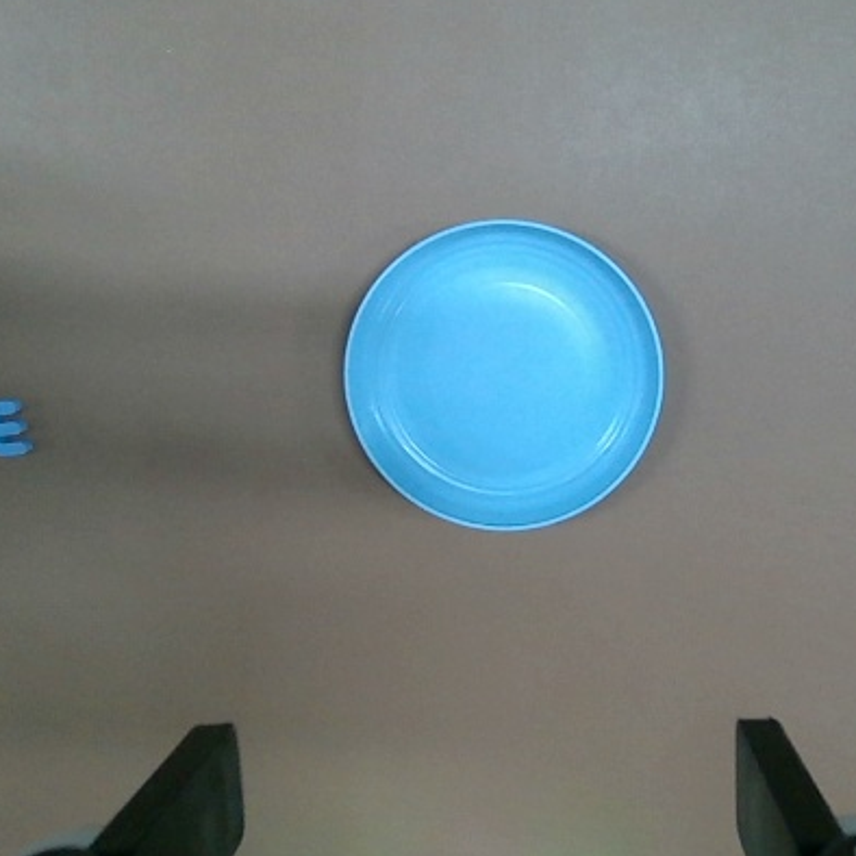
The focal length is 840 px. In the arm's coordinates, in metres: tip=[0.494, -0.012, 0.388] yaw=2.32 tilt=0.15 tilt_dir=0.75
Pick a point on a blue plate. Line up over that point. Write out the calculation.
Blue plate: at (505, 348)
Spot straight below the gripper: (521, 363)
Offset right in the image ≈ -0.011 m
Offset up in the image ≈ 0.010 m
Image right, in the arm's axes = (cos(yaw), sin(yaw)) = (cos(2.32), sin(2.32)) = (-0.681, 0.732)
Image up, in the arm's axes = (-sin(yaw), cos(yaw)) = (-0.732, -0.681)
Move = offset right × image right + offset up × image up = -0.011 × (-0.681, 0.732) + 0.010 × (-0.732, -0.681) = (0.000, -0.015) m
Target = tip + move = (0.494, -0.012) + (0.000, -0.015) = (0.494, -0.027) m
Distance to move = √(0.000² + (-0.015)²) = 0.015 m
Lined up before the move (within 0.02 m)? 0.015 < 0.02, so yes
